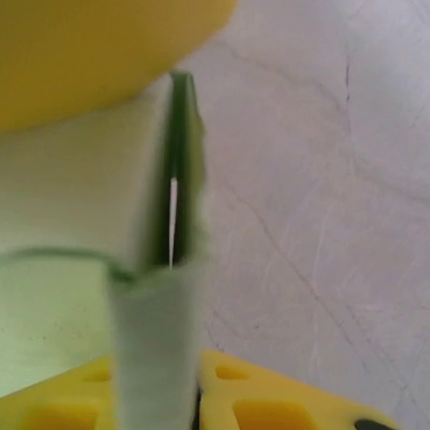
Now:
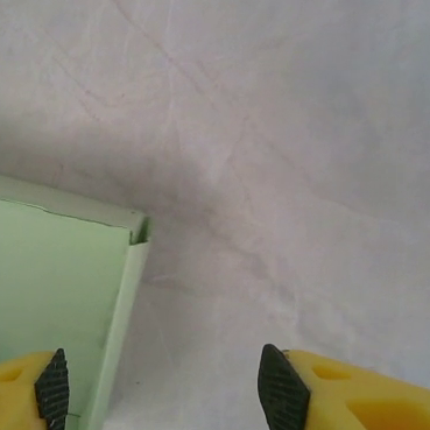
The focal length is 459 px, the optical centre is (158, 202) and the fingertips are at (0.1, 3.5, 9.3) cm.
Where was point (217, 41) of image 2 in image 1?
[369, 288]
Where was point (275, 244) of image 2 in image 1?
out of view
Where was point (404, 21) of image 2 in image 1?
out of view
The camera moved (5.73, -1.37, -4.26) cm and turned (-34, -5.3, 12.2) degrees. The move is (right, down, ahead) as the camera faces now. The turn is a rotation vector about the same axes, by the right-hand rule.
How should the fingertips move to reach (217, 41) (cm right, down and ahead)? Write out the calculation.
Match in image 1: (369, 288)
Lens distortion: small
Corrected for the turn = (369, 288) rotated by (34, 5.3, -12.2) degrees = (433, -60)
Shift in x = 433 - 217 = 216 px
Pixels from centre = 433 - 158 = 275 px
Depth = (focal length * move right - pixels from centre * move ahead) / shift = (459 * 5.73 - 275 * (-4.26)) / 216 = (2630.07 - (-1171.5)) / 216 = 3801.57 / 216 = 17.6 cm
Right of the camera = (x - centre x) * depth / focal length = (217 - 158) * 17.6 / 459 = 2.3 cm
Down from the camera = (y - centre y) * depth / focal length = (41 - 202) * 17.6 / 459 = -6.2 cm
Offset = (right, down, depth) - fingertips = (2.3, -6.2, 17.6) - (0.1, 3.5, 9.3) = (2.2, -9.7, 8.3) cm
Between the fingers? no
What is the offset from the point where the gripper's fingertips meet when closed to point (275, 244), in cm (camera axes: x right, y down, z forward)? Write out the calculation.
Match in image 1: out of view, so can't triangulate
Depth by eye: about 19.0 cm
Right of the camera = (x - centre x) * depth / focal length = (275 - 158) * 19.0 / 459 = 4.8 cm
Down from the camera = (y - centre y) * depth / focal length = (244 - 202) * 19.0 / 459 = 1.7 cm
Offset = (right, down, depth) - fingertips = (4.8, 1.7, 19.0) - (0.1, 3.5, 9.3) = (4.7, -1.8, 9.7) cm
Between the fingers? no
